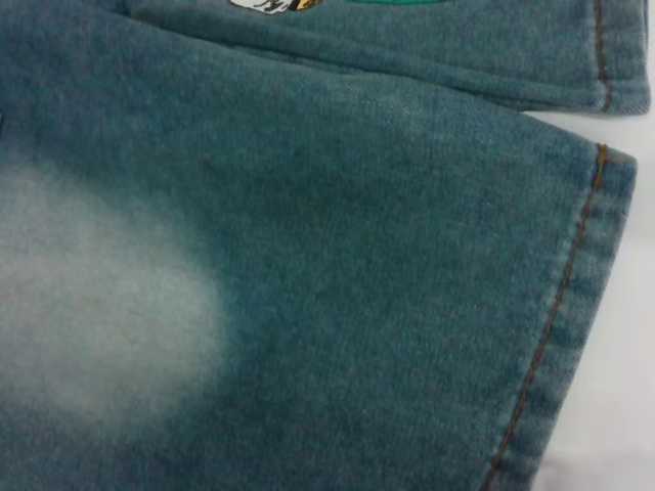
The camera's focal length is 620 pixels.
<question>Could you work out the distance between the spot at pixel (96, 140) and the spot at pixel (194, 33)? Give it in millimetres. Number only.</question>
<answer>66</answer>
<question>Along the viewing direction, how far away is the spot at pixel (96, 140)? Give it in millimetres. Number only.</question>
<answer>274</answer>
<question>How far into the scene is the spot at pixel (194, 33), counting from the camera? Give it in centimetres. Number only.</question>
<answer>28</answer>
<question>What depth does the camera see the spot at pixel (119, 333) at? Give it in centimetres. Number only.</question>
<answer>25</answer>
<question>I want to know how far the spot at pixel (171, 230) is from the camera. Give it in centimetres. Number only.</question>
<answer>26</answer>
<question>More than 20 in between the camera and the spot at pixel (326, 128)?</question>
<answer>no</answer>
